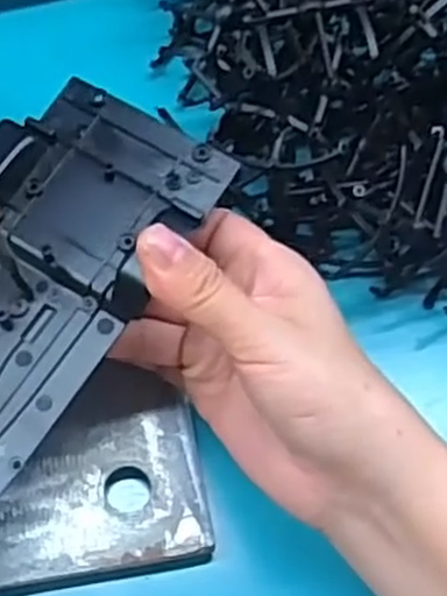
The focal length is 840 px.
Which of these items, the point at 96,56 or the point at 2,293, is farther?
the point at 96,56

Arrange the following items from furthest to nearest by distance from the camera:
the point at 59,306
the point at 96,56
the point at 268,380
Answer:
the point at 96,56 → the point at 59,306 → the point at 268,380

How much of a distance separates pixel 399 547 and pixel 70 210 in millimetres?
154

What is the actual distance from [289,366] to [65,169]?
0.106 m

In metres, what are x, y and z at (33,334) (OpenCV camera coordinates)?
(-0.063, 0.012, 0.275)

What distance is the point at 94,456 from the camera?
309 mm

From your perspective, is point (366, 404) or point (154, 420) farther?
point (154, 420)

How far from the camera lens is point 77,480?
0.304m

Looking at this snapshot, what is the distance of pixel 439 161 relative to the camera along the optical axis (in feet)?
1.076

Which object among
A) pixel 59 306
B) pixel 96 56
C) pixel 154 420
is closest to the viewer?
pixel 59 306

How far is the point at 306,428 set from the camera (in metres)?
0.249

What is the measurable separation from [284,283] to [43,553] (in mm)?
129

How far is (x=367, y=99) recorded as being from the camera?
0.369m

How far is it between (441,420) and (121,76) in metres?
0.209

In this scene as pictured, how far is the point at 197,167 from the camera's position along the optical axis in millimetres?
291

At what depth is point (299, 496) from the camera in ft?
0.871

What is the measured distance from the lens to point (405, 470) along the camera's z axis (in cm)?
25.2

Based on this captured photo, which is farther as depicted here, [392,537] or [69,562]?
[69,562]

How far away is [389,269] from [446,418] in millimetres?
65

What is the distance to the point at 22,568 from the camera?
0.287 metres

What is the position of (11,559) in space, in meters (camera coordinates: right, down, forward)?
(-0.076, 0.094, 0.288)

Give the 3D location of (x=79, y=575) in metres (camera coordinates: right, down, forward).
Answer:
(-0.052, 0.100, 0.289)

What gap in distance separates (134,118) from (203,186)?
3.7cm
